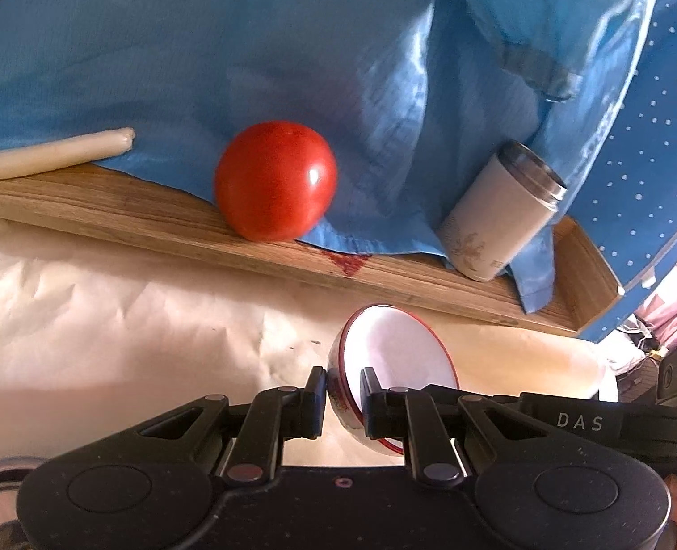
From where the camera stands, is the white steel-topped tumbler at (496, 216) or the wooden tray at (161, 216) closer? The nearer one is the wooden tray.
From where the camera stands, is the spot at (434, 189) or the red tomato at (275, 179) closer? The nearer one is the red tomato at (275, 179).
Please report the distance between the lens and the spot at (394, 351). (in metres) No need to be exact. 0.19 metres.
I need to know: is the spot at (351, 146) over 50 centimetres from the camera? no
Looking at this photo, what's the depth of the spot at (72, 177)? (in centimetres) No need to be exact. Its depth is about 17 centimetres.
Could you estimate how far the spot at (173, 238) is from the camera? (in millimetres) It's roughly 179 millimetres from the lens.
